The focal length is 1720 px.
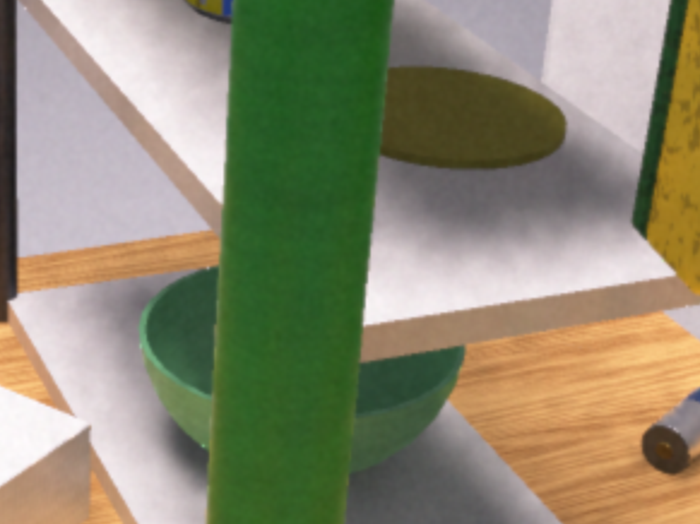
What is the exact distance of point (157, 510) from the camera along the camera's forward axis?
2.455 ft

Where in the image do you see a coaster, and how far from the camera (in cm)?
(467, 121), 67.2 cm

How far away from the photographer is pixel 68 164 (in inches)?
111.36

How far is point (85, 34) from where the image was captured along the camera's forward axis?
0.73 metres

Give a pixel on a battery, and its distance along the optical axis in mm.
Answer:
(686,429), 820 mm

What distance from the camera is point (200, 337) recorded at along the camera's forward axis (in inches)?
32.54

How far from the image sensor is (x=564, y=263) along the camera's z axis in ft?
1.89

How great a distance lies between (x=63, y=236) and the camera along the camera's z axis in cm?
259.6
